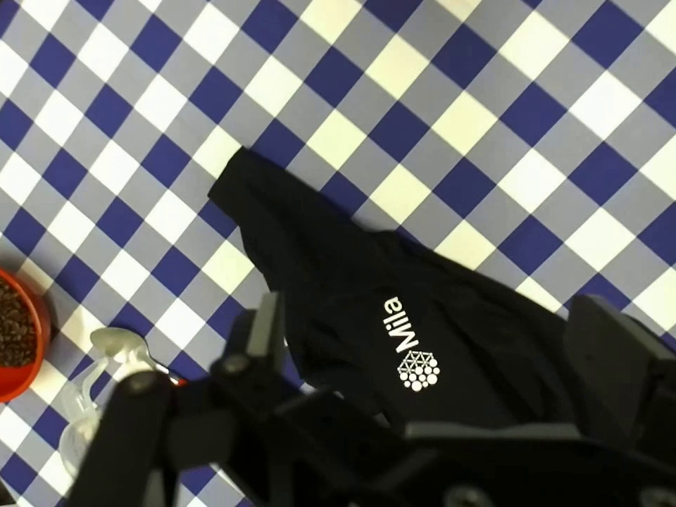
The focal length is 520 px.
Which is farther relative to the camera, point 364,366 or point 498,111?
point 364,366

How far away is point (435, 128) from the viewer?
0.475m

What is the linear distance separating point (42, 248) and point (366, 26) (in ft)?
1.358

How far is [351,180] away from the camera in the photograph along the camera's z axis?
49.4 centimetres

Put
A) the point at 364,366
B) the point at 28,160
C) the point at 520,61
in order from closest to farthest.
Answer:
the point at 520,61, the point at 364,366, the point at 28,160

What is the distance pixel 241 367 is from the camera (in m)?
0.112

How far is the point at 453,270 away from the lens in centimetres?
48.4

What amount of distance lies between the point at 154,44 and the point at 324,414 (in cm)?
50.9

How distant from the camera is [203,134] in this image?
512 millimetres

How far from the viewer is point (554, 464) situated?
9.1 cm

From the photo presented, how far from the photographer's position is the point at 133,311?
0.556m

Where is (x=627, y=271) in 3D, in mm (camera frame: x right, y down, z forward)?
(258, 16, 468)

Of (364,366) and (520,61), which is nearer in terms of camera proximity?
(520,61)

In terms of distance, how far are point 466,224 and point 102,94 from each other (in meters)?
0.386

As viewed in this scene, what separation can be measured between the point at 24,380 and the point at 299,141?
387mm

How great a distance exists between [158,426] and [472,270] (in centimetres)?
42.5

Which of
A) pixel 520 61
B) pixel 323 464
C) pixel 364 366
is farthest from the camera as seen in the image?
pixel 364 366

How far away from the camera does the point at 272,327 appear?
13.2 centimetres

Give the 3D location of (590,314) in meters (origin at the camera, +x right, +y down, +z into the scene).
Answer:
(0.072, 0.017, 0.149)

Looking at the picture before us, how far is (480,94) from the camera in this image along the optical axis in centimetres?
46.5

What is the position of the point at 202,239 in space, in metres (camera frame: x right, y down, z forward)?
(-0.140, -0.014, 0.529)

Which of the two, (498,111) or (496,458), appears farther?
(498,111)

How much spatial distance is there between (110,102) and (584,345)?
512 mm
